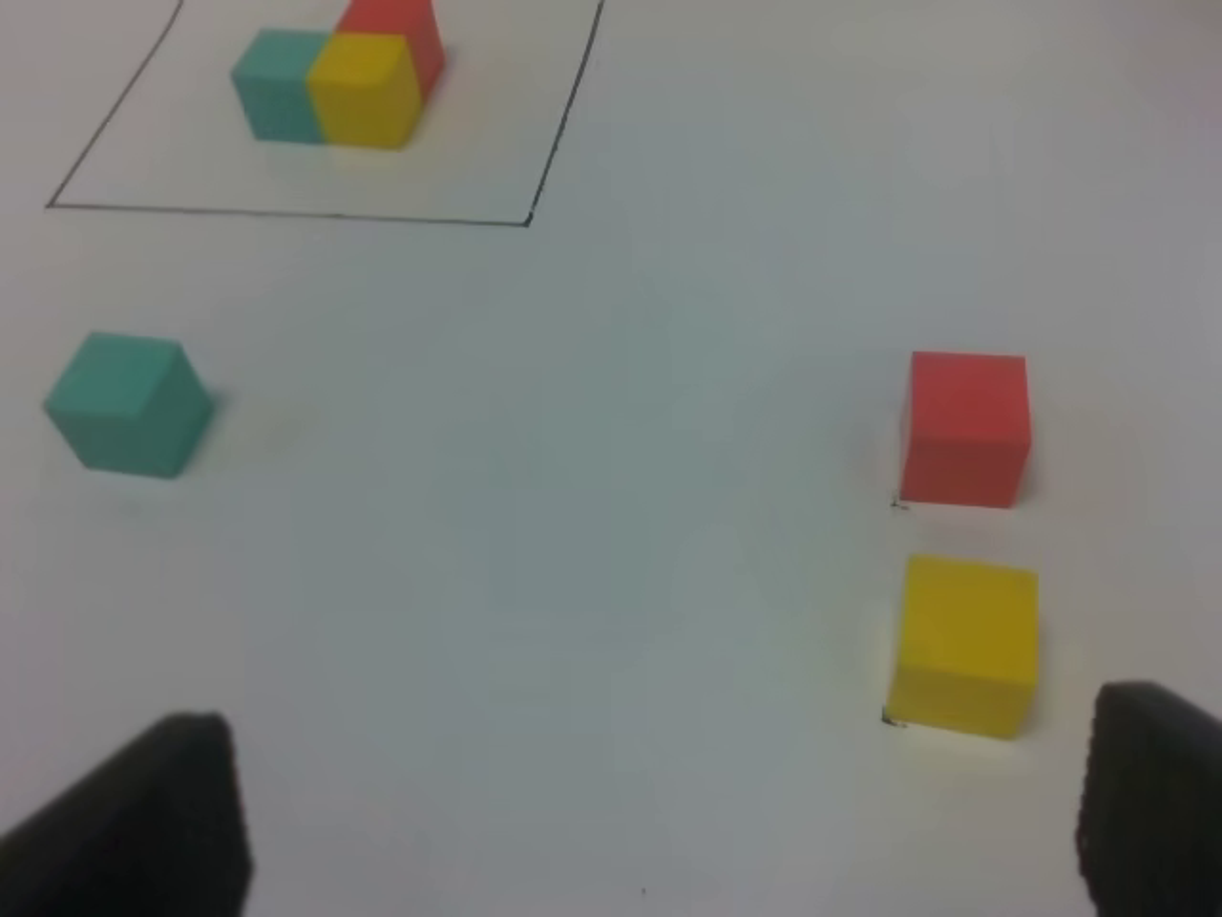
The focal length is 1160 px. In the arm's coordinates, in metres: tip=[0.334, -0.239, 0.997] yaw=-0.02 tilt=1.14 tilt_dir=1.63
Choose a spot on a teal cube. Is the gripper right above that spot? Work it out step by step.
Teal cube: pixel (126, 404)
Where the gripper would land: below the picture
Error right in the picture ≈ -0.207 m
Error up in the picture ≈ 0.259 m
Picture right, in the arm's axes = (cos(yaw), sin(yaw)) = (cos(-0.02), sin(-0.02)) = (1.000, -0.020)
Picture up, in the arm's axes = (-sin(yaw), cos(yaw)) = (0.020, 1.000)
Move = error right * picture right + error up * picture up = -0.207 * (1.000, -0.020) + 0.259 * (0.020, 1.000) = (-0.202, 0.263) m
Target = tip + move = (0.334, -0.239) + (-0.202, 0.263) = (0.132, 0.024) m
Distance to move = sqrt((-0.202)^2 + 0.263^2) = 0.332 m
Lined up (within 0.02 m)? 0.332 >= 0.02, so no
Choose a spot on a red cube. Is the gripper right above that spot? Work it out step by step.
Red cube: pixel (969, 428)
Where the gripper would land: below the picture
Error right in the picture ≈ 0.101 m
Error up in the picture ≈ 0.220 m
Picture right, in the arm's axes = (cos(yaw), sin(yaw)) = (cos(-0.02), sin(-0.02)) = (1.000, -0.020)
Picture up, in the arm's axes = (-sin(yaw), cos(yaw)) = (0.020, 1.000)
Move = error right * picture right + error up * picture up = 0.101 * (1.000, -0.020) + 0.220 * (0.020, 1.000) = (0.105, 0.218) m
Target = tip + move = (0.334, -0.239) + (0.105, 0.218) = (0.439, -0.021) m
Distance to move = sqrt(0.105^2 + 0.218^2) = 0.242 m
Lined up (within 0.02 m)? 0.242 >= 0.02, so no
